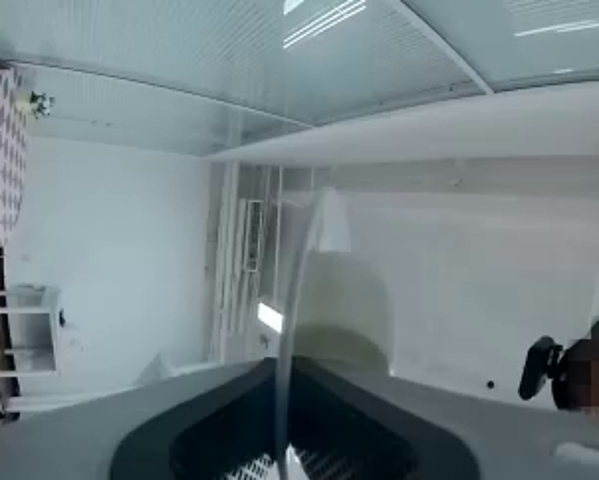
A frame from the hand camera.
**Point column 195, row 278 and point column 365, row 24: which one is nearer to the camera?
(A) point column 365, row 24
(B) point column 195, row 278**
A

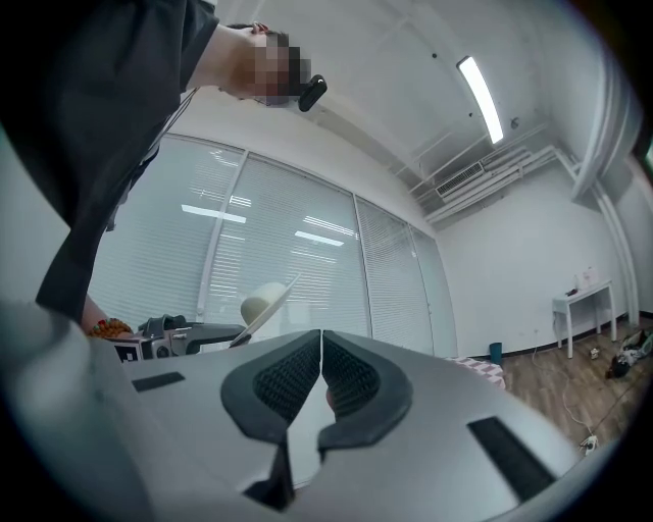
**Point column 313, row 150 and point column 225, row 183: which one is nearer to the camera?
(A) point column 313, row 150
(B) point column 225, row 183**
B

